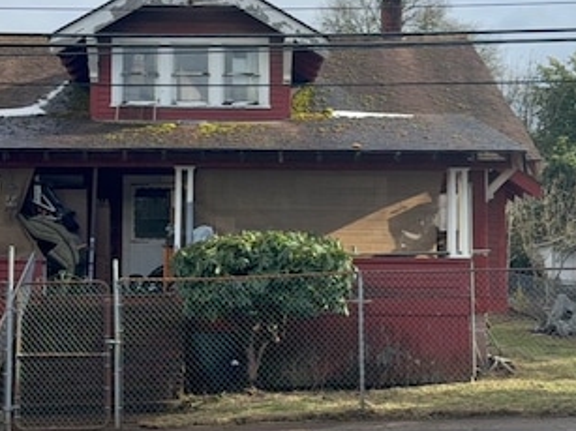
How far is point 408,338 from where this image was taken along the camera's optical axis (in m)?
14.5

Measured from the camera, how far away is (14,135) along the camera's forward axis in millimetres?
15703

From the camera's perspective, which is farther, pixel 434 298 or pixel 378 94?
pixel 378 94

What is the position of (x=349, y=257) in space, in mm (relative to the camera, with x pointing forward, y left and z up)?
(13748, -902, -618)

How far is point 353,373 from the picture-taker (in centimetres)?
1440

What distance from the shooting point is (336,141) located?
15.9 m

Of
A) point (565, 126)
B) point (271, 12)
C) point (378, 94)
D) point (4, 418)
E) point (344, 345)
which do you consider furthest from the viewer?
point (565, 126)

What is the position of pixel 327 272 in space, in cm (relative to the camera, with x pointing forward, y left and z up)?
(1279, -53, -78)

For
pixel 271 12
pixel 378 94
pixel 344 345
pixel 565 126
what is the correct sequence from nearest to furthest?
1. pixel 344 345
2. pixel 271 12
3. pixel 378 94
4. pixel 565 126

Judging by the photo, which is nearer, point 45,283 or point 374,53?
point 45,283

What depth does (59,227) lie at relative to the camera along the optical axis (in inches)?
636

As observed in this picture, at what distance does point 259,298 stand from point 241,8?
21.4 feet

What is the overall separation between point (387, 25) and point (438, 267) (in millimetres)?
10331

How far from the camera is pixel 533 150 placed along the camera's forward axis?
1921 cm

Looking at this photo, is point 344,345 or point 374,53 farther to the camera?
point 374,53

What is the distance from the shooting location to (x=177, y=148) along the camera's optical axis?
15.3 meters

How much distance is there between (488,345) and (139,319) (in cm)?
706

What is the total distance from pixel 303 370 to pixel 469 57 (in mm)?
11807

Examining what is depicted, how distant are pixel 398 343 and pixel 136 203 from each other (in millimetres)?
6144

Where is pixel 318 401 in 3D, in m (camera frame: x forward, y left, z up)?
(12.51, -0.40, -2.49)

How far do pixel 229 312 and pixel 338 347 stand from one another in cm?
218

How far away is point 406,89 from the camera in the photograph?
20.9 meters

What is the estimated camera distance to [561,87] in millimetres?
39712
